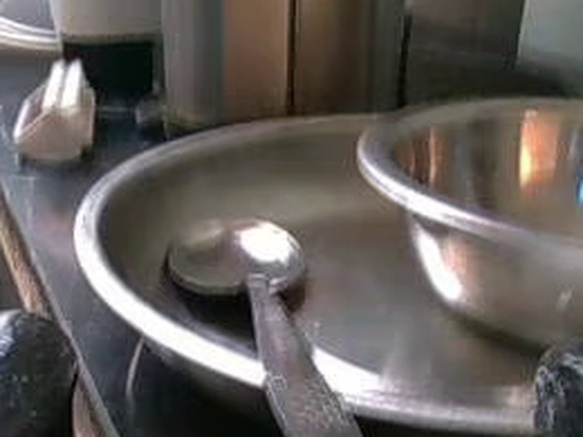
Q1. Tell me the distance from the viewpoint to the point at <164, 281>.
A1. Maybe 10.3 inches.

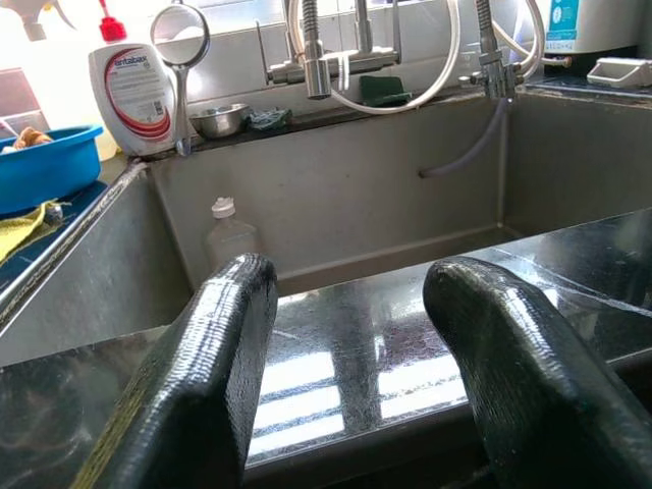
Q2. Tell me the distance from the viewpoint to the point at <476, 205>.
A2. Maybe 26.4 inches.

